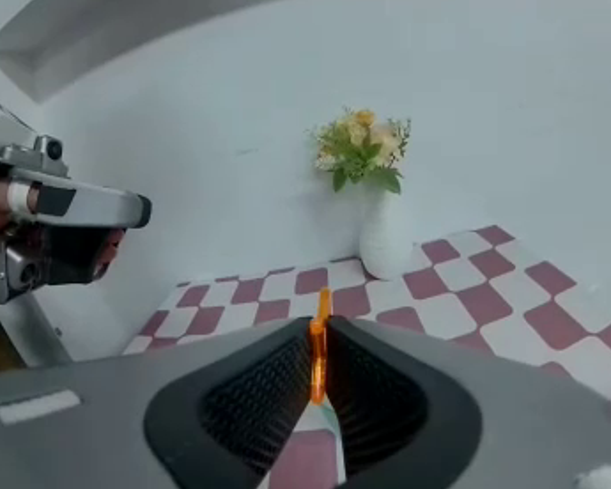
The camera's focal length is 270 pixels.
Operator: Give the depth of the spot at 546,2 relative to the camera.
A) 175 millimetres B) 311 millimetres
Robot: B
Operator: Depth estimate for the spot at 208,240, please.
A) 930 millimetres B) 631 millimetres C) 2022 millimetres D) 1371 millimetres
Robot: B
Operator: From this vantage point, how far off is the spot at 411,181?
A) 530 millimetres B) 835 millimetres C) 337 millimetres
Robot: A
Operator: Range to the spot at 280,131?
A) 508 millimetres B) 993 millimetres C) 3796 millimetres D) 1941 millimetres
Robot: A
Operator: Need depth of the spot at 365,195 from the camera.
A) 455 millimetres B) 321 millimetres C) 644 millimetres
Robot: A
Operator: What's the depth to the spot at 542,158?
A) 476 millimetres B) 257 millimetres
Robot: A
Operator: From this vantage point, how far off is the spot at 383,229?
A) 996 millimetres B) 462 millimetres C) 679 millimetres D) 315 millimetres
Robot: B
